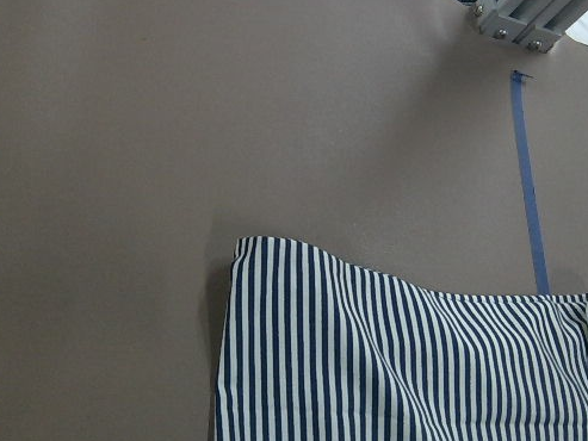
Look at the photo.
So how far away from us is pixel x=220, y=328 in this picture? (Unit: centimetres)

29.1cm.

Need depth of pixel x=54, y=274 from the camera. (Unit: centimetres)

27.4cm.

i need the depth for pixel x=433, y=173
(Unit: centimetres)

37.5cm.

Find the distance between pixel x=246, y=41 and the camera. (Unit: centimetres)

36.8cm.

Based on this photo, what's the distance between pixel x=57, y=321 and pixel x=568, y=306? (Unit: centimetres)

30.8cm.

